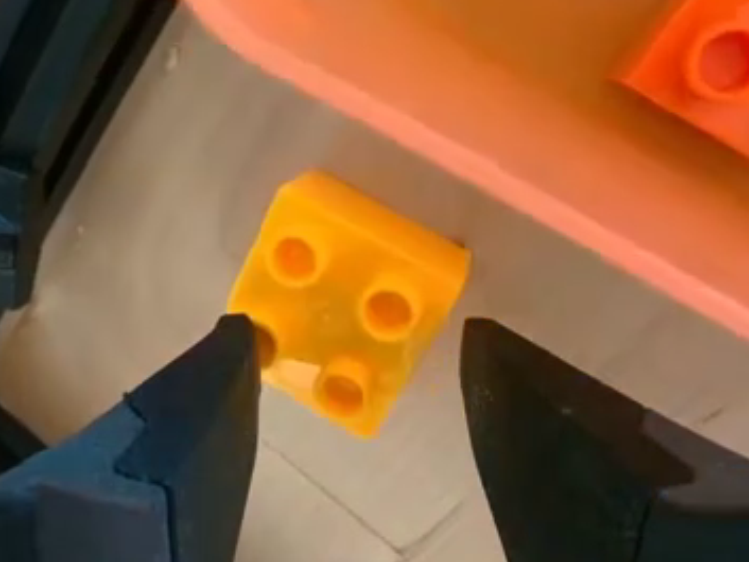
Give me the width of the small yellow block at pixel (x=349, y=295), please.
I'd estimate 3.0 centimetres.
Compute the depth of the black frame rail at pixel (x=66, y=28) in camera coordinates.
Looks like 11.4 centimetres.
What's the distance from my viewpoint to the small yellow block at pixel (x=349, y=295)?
About 10.3 centimetres.
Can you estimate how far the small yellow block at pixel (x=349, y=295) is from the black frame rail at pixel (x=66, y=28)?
Roughly 6.4 centimetres.
